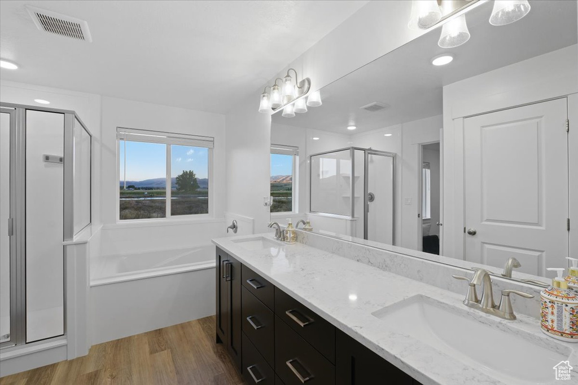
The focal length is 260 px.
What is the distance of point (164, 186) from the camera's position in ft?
12.1

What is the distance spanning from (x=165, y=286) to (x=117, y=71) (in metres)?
2.08

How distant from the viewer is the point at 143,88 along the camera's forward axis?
2883mm

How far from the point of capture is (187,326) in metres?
2.55

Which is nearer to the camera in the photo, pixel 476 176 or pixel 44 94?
pixel 476 176

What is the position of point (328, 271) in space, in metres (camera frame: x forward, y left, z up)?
(1.40, -0.21, -0.42)

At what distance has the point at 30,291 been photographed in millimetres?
2223

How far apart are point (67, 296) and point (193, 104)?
2.45m

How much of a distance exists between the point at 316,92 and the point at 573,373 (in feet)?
5.95

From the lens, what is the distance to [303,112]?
208 centimetres

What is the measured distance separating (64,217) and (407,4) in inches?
109

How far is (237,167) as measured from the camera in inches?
134

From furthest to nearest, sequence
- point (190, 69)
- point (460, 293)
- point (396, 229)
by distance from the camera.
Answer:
point (190, 69)
point (396, 229)
point (460, 293)

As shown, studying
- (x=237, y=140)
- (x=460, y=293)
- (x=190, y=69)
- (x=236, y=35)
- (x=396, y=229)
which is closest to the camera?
(x=460, y=293)

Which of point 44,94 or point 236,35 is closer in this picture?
point 236,35

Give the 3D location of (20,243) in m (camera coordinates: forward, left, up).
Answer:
(2.02, 2.06, -0.39)

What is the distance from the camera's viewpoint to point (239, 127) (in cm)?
336

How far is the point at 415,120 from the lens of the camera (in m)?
1.33

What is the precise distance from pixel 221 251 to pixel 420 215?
147 cm

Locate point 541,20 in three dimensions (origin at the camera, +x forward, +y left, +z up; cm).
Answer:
(90, -86, 59)

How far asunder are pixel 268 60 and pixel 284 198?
1.21 metres

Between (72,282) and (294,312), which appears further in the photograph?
(72,282)

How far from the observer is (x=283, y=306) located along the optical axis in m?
1.23
